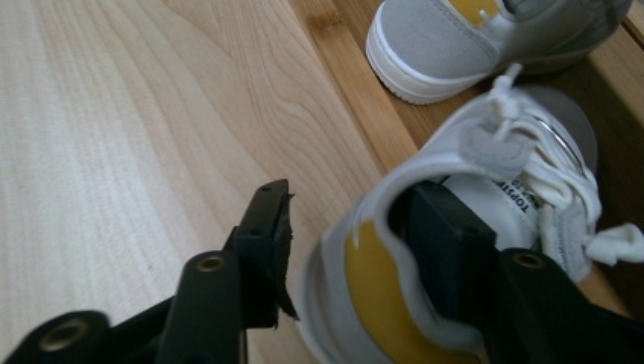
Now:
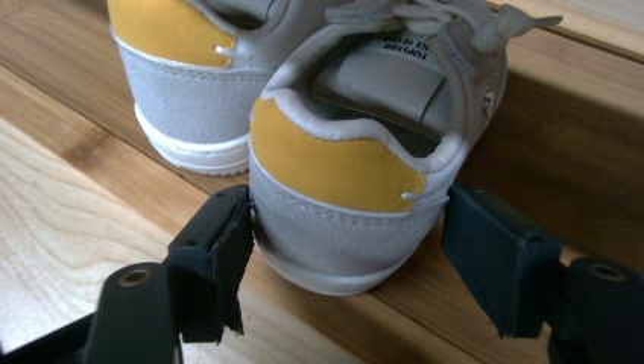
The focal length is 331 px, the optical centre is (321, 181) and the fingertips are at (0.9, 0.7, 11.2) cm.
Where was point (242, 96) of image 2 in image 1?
[464, 52]
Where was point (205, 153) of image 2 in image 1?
[404, 73]
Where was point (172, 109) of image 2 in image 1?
[413, 30]
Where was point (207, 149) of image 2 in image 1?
[408, 71]
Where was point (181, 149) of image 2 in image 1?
[391, 59]
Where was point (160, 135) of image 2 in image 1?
[383, 41]
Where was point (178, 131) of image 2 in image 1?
[401, 46]
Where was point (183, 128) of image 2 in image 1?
[407, 46]
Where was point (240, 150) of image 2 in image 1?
[426, 87]
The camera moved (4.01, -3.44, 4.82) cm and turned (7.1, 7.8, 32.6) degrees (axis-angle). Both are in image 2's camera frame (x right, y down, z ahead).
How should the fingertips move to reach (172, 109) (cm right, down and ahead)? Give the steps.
In image 1: (413, 30)
Lens distortion: small
With the camera's turn undone = (413, 30) rotated by (-7.1, -7.8, -32.6) degrees = (287, 65)
Parallax in x = 287 - 172 = 115 px
Pixels from centre = 287 - 321 = -34 px
Depth = (focal length × move right - pixels from centre × move ahead) / parallax = (331 × 4.01 - (-34) × 4.82) / 115 = (1327.31 - (-163.88)) / 115 = 1491.19 / 115 = 13.0 cm
Right of the camera = (x - centre x) × depth / focal length = (172 - 321) × 13.0 / 331 = -5.9 cm
Down from the camera = (y - centre y) × depth / focal length = (109 - 181) × 13.0 / 331 = -2.8 cm
From the fingertips = (right, down, depth) - fingertips = (-5.9, -2.8, 13.0) - (0.9, 0.7, 11.2) = (-6.8, -3.5, 1.8) cm
Between the fingers? no
